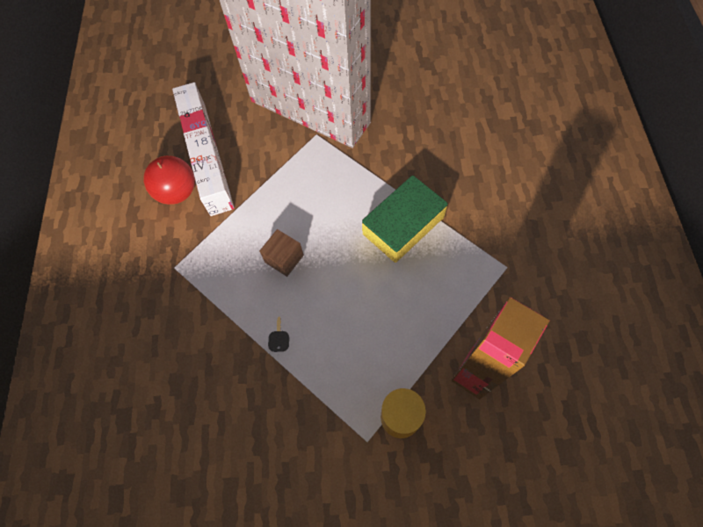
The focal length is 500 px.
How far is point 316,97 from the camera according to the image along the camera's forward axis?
70.2 centimetres

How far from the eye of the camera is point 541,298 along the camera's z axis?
2.156 feet

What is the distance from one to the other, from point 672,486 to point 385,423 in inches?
13.21

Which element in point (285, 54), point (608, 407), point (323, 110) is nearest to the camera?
point (608, 407)

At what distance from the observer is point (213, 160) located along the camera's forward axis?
2.316 ft

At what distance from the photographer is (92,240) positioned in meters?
0.72

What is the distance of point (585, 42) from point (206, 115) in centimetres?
63.8

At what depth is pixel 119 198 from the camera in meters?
0.74

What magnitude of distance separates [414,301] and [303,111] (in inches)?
13.15

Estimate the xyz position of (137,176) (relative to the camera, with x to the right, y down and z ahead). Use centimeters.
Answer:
(-32.7, -13.2, 75.9)

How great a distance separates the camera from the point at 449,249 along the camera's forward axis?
0.69 m

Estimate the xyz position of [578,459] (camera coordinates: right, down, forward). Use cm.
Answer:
(26.4, 22.8, 57.7)

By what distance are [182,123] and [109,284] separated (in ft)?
0.84

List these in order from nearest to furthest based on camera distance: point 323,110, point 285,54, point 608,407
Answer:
point 608,407 → point 285,54 → point 323,110

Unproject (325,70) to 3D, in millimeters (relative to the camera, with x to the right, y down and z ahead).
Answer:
(-34, -250, 644)

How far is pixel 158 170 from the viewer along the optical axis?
2.247ft

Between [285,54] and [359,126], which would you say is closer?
[285,54]

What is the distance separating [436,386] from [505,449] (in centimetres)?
10.6

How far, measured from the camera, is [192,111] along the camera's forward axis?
2.438ft

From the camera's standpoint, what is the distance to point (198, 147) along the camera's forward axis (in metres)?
0.72

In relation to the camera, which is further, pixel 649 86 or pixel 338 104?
pixel 649 86

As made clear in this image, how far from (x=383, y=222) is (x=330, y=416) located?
257 mm
